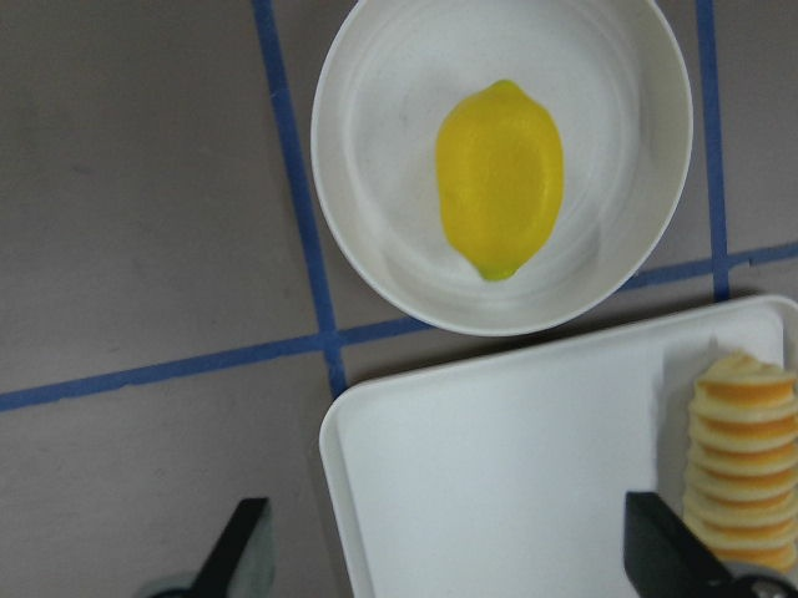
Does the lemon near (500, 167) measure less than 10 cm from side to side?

yes

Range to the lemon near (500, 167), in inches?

9.8 in

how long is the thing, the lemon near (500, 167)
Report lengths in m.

0.089 m

